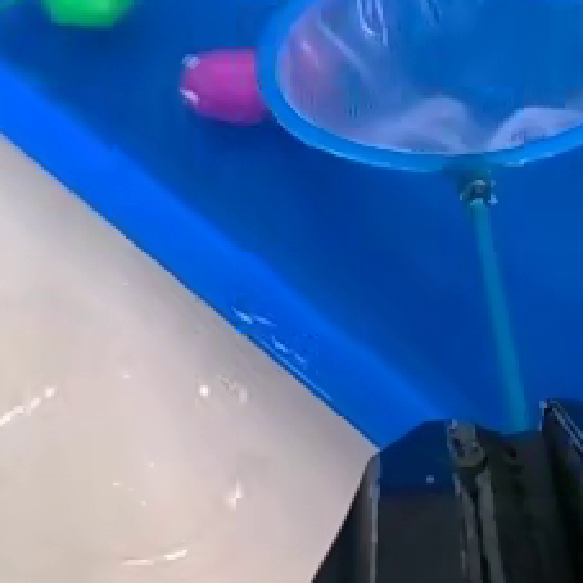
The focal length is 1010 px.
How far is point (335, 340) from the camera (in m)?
0.171
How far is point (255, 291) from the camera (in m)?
0.175
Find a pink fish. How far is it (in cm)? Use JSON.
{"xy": [222, 83], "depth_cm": 22.3}
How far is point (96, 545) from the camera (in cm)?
23.6
